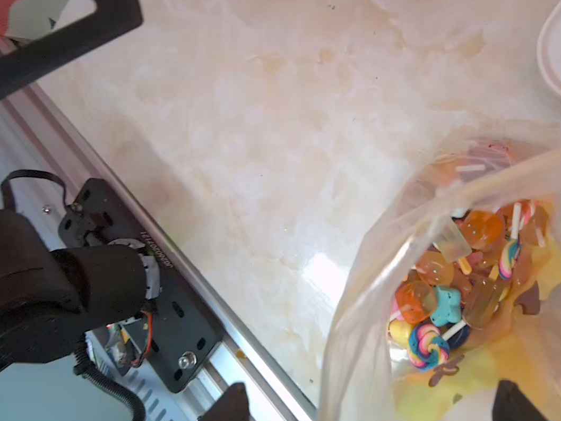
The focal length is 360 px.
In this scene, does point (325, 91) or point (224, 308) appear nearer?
point (325, 91)

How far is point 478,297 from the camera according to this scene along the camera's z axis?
183 millimetres

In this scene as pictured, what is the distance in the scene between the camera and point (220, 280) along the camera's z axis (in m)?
0.330

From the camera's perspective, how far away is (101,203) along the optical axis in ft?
1.272

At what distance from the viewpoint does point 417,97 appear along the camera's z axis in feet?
0.811

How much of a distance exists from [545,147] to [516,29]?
0.262 ft

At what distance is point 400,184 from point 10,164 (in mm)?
431

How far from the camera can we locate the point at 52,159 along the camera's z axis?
0.436m

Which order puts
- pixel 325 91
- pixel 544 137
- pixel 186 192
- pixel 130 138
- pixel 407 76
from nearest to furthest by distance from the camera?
pixel 544 137 → pixel 407 76 → pixel 325 91 → pixel 186 192 → pixel 130 138

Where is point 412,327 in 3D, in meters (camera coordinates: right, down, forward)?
(0.076, 0.063, 0.194)

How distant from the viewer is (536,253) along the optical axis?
0.609ft

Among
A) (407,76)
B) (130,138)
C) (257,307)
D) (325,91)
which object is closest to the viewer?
(407,76)

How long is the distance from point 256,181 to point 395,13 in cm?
16.8

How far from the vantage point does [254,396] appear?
1.019ft

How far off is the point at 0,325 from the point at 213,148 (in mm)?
174

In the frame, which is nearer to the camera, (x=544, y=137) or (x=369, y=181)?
(x=544, y=137)

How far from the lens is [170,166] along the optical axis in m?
0.362

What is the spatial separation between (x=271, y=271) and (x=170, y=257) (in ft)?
0.341

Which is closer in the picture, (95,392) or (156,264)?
(156,264)

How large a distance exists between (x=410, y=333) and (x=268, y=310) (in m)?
0.138

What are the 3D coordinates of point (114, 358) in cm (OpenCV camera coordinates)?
(-14.4, 12.6, 37.7)

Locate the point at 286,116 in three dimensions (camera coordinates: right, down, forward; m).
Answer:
(0.008, -0.073, 0.303)

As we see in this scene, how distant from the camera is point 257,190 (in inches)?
12.41
